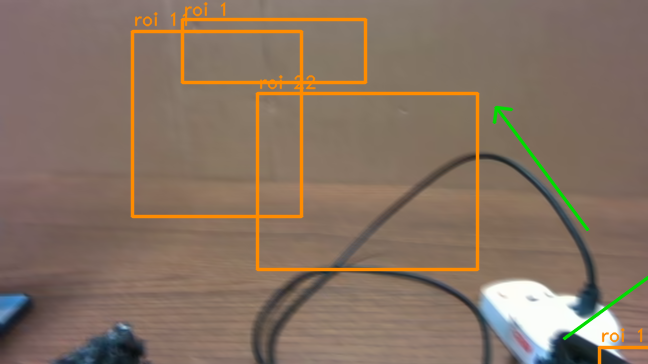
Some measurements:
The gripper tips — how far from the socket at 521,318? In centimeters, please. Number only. 23.9
